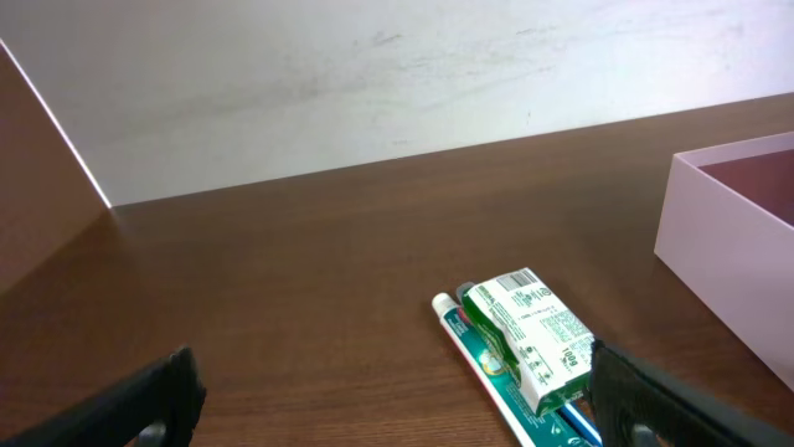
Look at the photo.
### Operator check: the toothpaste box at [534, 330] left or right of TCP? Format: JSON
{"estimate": "right"}

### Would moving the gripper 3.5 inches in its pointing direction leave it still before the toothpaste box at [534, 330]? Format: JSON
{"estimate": true}

